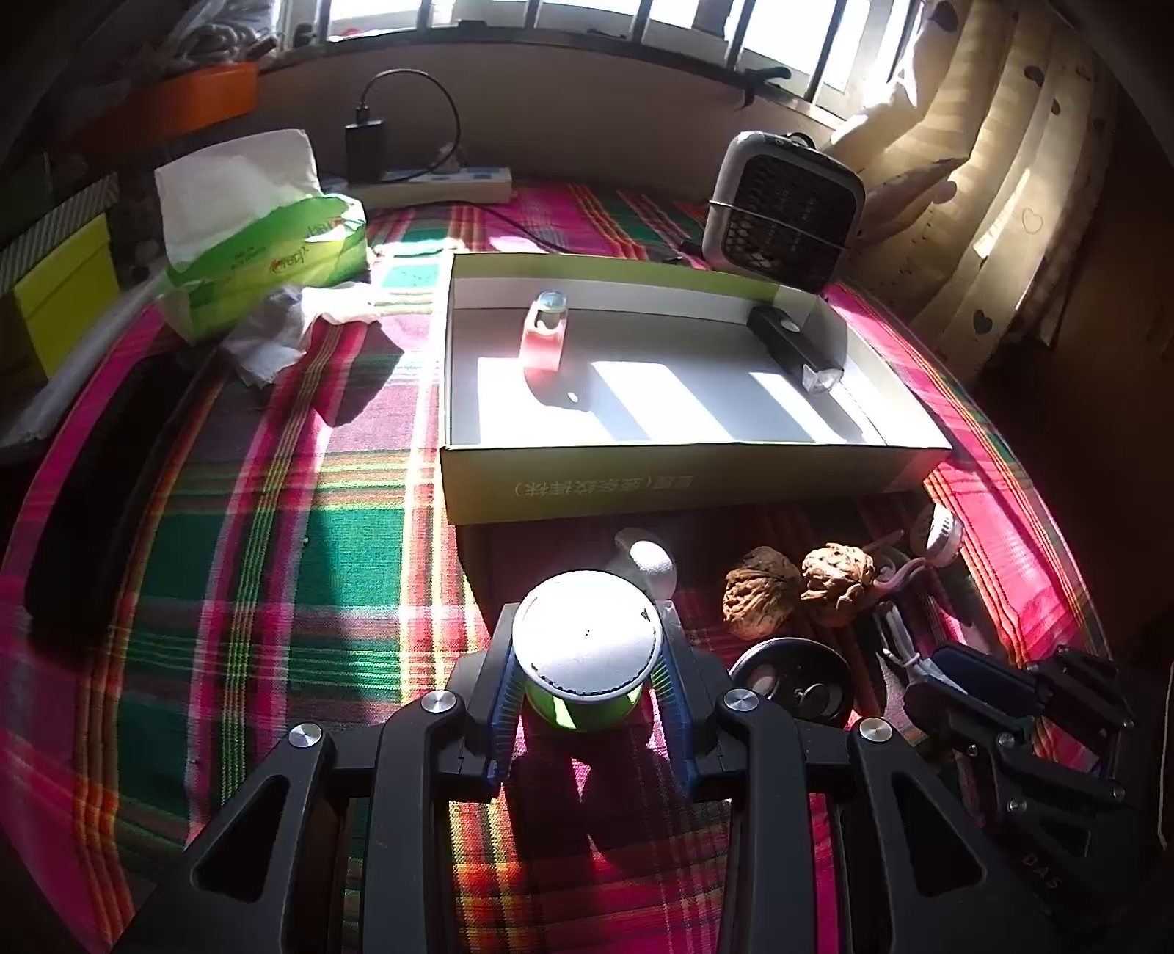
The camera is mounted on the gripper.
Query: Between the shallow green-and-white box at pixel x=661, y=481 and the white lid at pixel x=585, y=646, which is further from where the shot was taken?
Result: the shallow green-and-white box
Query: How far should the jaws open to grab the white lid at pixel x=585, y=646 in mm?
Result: roughly 34 mm
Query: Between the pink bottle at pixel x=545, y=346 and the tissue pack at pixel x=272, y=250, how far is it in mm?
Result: roughly 191 mm
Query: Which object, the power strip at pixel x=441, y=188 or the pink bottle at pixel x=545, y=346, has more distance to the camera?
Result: the power strip
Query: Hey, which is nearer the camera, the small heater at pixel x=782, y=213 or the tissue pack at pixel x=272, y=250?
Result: the tissue pack
